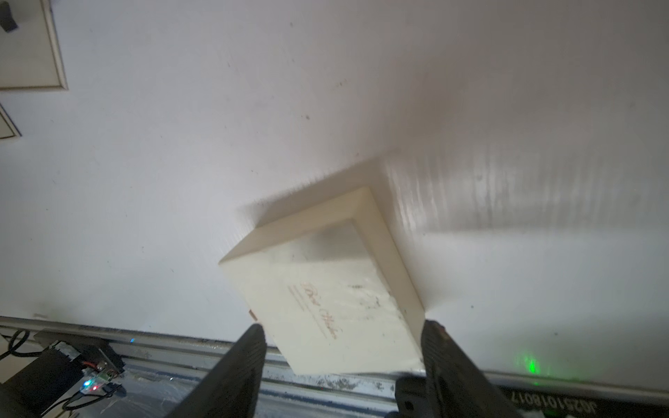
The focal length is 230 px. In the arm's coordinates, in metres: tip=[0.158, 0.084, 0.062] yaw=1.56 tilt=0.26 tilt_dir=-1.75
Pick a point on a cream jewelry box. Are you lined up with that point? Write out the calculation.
Cream jewelry box: at (317, 276)
Spot straight below the gripper: (350, 293)
Error right in the image ~ -0.017 m
Error up in the image ~ 0.007 m
Image right, in the arm's axes = (cos(yaw), sin(yaw)) = (cos(1.56), sin(1.56)) = (0.011, 1.000)
Image up, in the arm's axes = (-sin(yaw), cos(yaw)) = (-1.000, 0.011)
Move = error right * image right + error up * image up = -0.017 * (0.011, 1.000) + 0.007 * (-1.000, 0.011) = (-0.007, -0.017) m
Target = tip + move = (0.158, 0.084) + (-0.007, -0.017) = (0.151, 0.067) m
Length of the move = sqrt((-0.007)**2 + (-0.017)**2) = 0.018 m
Lined up (within 0.02 m)? 0.018 < 0.02, so yes
